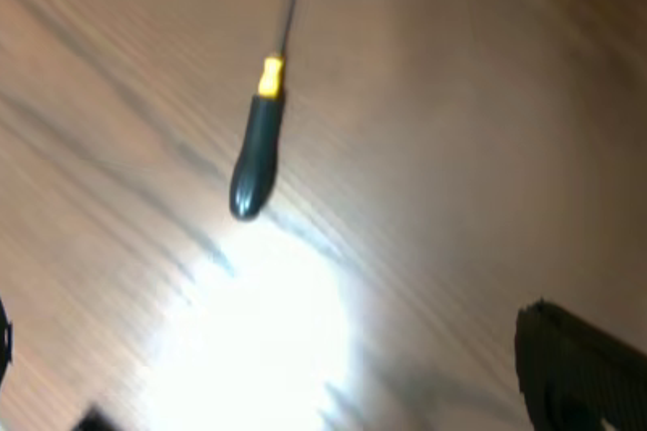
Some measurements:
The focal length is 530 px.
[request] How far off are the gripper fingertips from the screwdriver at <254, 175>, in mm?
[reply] roughly 224 mm
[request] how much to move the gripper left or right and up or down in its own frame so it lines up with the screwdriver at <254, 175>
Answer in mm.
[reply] 5 mm left; 87 mm down
